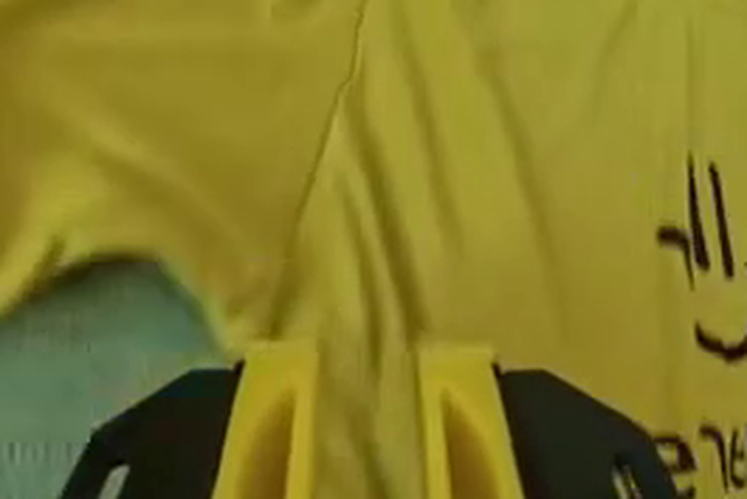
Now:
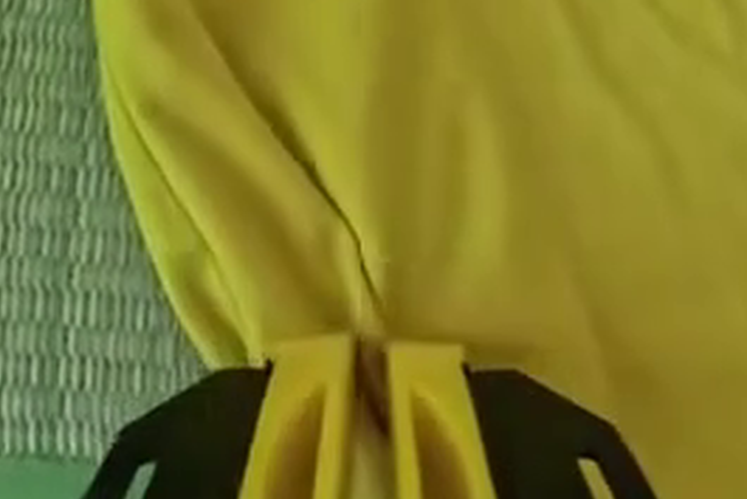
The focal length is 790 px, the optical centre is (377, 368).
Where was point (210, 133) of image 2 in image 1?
out of view
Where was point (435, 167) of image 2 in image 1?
out of view
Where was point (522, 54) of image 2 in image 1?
out of view
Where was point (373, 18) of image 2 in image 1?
out of view
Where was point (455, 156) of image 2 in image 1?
out of view
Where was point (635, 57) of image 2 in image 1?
out of view
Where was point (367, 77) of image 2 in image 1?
out of view
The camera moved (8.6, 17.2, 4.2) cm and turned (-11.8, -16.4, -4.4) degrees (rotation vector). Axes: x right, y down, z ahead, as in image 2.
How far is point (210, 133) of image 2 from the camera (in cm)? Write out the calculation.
In image 1: out of view, so can't triangulate
Estimated depth ~ 16.9 cm
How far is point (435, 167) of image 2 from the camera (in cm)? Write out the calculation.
In image 1: out of view, so can't triangulate
Estimated depth ~ 19.2 cm
